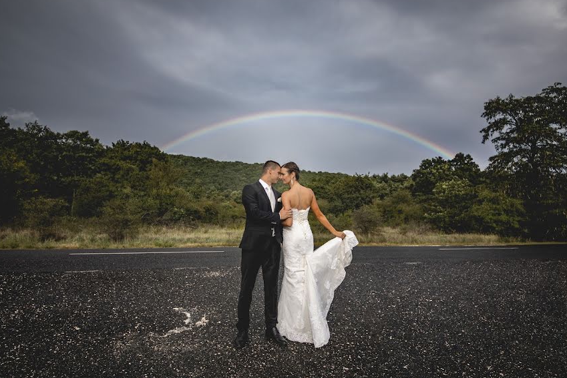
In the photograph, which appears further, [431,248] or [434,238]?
[434,238]

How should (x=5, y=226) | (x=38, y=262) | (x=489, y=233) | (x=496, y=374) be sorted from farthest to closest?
(x=489, y=233) > (x=5, y=226) > (x=38, y=262) > (x=496, y=374)

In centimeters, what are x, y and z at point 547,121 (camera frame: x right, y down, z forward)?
(1747, -442, 2035)

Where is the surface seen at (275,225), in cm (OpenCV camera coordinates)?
(-11, 48, 401)

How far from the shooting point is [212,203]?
25.4 metres

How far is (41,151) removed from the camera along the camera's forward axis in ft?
89.5

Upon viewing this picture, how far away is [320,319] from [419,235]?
1718cm

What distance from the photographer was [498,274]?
8.52 m

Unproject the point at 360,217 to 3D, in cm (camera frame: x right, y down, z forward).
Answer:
(436, 162, 1737)

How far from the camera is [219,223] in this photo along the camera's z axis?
2432cm

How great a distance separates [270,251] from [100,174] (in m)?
30.3

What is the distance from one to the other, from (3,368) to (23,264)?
6.96 m

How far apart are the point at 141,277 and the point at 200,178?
48.3m

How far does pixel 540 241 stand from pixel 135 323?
78.4 feet

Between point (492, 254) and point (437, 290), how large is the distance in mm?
7323

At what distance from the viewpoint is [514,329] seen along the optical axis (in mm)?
4664

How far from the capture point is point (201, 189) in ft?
101

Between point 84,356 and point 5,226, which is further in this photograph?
point 5,226

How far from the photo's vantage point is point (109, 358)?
3.54 meters

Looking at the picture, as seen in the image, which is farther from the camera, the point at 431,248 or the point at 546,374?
the point at 431,248

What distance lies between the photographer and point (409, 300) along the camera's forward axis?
603 cm

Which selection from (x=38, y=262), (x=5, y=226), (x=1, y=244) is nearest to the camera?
(x=38, y=262)

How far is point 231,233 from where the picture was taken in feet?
61.9
